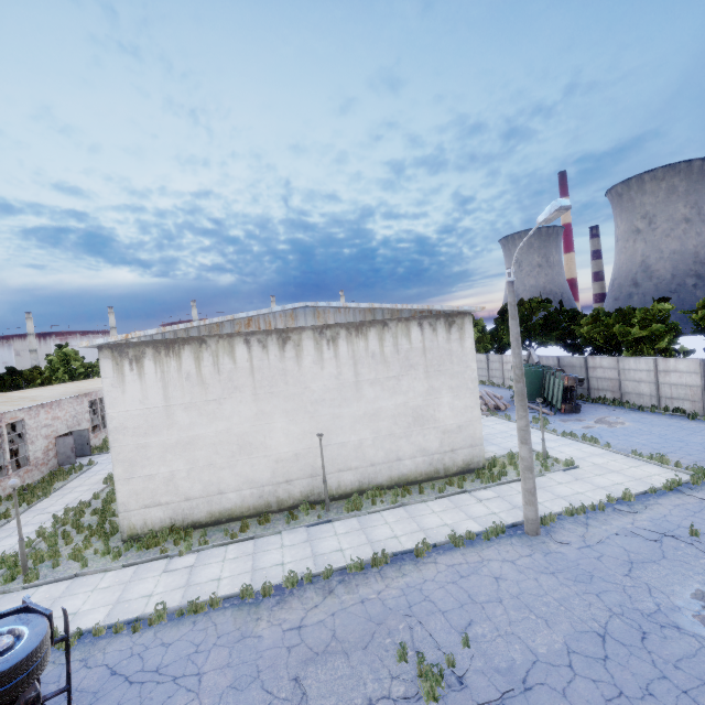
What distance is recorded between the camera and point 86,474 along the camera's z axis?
24.0m

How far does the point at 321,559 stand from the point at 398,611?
3475mm

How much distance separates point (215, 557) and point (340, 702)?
7190 mm

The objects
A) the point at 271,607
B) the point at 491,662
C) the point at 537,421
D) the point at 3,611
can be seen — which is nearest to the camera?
the point at 3,611

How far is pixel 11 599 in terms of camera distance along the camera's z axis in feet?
37.1

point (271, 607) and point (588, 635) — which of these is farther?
point (271, 607)

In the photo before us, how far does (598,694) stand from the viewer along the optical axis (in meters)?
6.67

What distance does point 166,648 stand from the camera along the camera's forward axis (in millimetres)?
8781

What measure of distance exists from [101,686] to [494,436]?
21243 mm

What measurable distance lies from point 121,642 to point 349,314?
1296cm

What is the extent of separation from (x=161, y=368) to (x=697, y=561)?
18745 mm

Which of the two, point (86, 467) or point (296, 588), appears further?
point (86, 467)

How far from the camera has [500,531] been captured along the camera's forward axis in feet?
39.9

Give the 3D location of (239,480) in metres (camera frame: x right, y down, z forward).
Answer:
(-4.82, 5.48, 15.05)

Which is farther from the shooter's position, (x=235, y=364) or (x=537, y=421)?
(x=537, y=421)

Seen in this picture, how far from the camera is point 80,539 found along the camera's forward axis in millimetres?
14883

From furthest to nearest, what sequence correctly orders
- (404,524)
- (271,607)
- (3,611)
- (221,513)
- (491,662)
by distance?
(221,513) > (404,524) > (271,607) > (491,662) > (3,611)

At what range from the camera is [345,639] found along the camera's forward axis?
849 cm

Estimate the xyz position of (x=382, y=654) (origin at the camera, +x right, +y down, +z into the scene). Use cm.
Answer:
(69, 684, 798)

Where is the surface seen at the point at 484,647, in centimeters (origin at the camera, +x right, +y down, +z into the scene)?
(295, 661, 791)

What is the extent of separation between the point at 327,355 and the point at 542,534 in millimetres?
10417

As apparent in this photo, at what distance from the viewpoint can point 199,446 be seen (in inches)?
578

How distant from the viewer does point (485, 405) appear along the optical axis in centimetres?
3081
